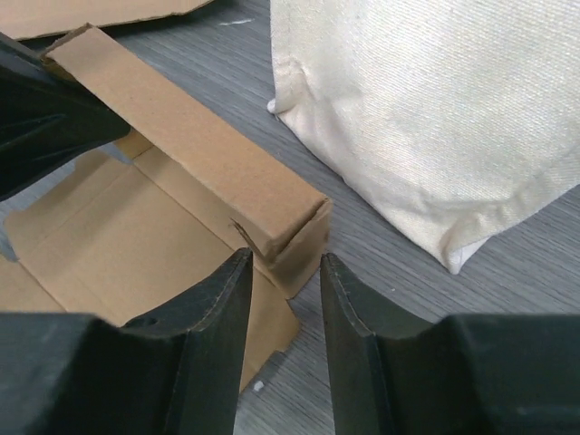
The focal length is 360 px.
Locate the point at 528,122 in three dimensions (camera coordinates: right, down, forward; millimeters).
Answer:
(79, -31, 116)

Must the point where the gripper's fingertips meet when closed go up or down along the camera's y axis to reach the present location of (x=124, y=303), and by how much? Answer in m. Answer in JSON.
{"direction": "down", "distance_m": 0.028}

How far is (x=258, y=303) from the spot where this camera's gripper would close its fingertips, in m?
0.048

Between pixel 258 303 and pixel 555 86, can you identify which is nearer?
pixel 555 86

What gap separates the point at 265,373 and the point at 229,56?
0.666 ft

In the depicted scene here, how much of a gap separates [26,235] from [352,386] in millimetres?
214

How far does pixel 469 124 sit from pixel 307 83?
0.303ft

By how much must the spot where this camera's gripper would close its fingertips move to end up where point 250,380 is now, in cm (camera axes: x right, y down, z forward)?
(-1.7, 6.2, 2.3)

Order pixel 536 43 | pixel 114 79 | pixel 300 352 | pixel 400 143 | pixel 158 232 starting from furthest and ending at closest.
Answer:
pixel 158 232
pixel 300 352
pixel 400 143
pixel 114 79
pixel 536 43

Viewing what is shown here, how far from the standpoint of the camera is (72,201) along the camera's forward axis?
209 millimetres

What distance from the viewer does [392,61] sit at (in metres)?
0.134

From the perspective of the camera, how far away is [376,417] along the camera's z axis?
2.46 inches

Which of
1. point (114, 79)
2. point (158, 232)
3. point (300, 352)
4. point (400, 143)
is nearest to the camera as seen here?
point (114, 79)

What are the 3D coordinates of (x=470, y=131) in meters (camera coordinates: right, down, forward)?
(0.067, -0.032, 0.132)

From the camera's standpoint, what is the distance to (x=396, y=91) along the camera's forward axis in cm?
14.0

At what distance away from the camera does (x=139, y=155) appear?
0.720ft

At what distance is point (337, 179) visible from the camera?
0.683 ft

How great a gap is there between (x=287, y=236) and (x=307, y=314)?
3.24 inches

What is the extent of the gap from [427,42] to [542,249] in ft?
0.437

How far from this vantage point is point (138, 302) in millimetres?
188

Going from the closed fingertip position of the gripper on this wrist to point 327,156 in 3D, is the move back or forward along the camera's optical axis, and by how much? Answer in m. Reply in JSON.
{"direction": "forward", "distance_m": 0.044}

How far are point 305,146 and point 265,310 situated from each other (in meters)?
0.097

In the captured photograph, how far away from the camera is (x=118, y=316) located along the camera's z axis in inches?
7.30

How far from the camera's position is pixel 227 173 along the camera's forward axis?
119 mm

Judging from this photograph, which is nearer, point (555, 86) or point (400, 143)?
point (555, 86)

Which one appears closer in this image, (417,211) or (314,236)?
(314,236)

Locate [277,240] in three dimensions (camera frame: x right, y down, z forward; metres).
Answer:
(-0.004, 0.007, 0.112)
